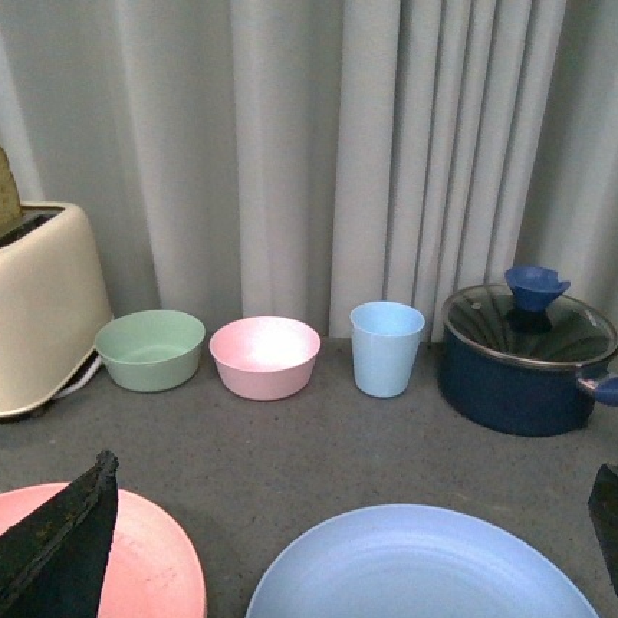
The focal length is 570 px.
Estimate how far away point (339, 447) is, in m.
0.53
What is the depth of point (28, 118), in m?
0.60
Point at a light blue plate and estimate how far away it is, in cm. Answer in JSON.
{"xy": [424, 597], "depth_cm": 38.8}
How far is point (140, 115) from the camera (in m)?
0.58
